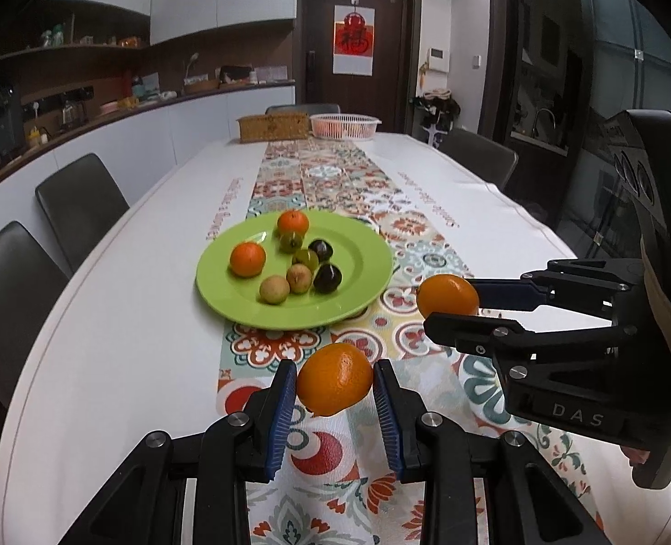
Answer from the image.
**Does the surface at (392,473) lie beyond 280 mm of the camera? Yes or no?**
No.

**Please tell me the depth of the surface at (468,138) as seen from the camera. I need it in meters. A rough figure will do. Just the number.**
0.78

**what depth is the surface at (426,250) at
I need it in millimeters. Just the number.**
365

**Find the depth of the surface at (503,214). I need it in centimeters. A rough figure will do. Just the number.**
50

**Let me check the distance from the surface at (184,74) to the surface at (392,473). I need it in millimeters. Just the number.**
2448

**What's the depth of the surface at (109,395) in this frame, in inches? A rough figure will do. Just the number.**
7

